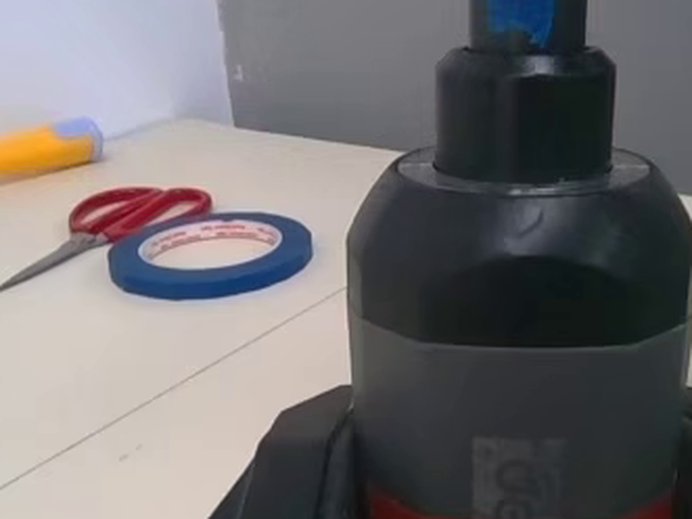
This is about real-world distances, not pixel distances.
The estimated distance from point (475, 149) to point (264, 279) is 359mm.
The picture puts point (15, 503) at a depth of 274mm.
Relative to the camera, point (201, 394) sits at a depth of 330mm.
distance from point (15, 503) to point (308, 415) is roughly 225mm
In terms of distance to the camera, between point (264, 279) and point (475, 149) the larger belongs to point (264, 279).
